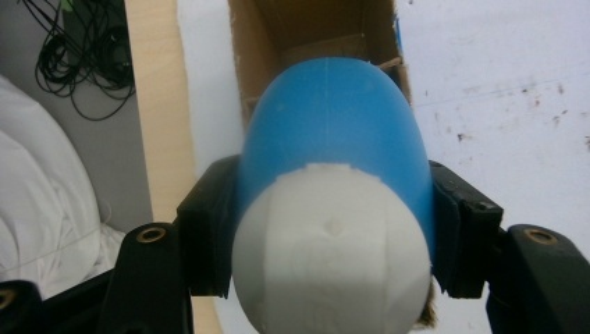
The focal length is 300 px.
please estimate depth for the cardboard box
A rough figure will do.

0.29 metres

